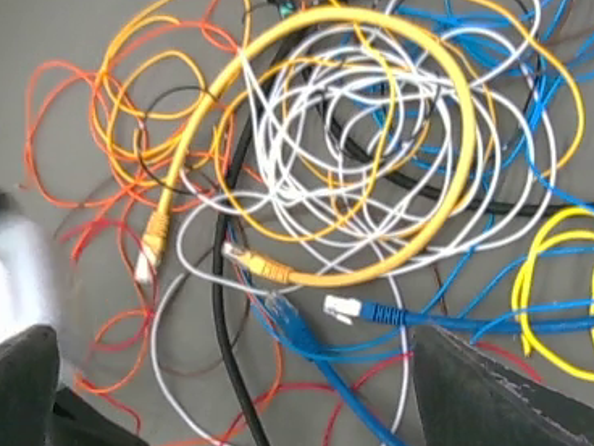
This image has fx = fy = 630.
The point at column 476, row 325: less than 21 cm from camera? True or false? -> false
